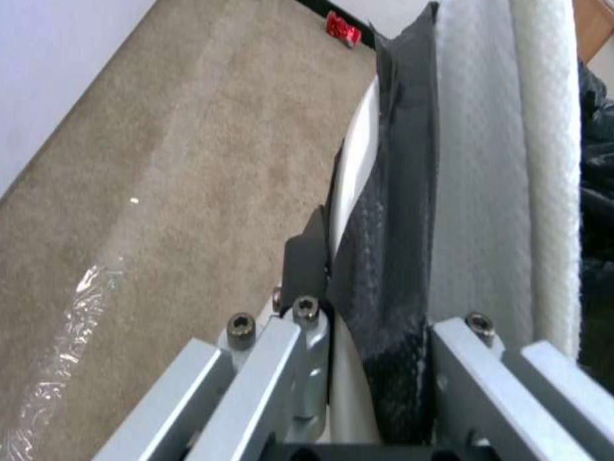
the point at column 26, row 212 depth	48 cm
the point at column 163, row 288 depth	51 cm
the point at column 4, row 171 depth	45 cm
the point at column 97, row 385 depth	42 cm
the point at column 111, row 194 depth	54 cm
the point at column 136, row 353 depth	45 cm
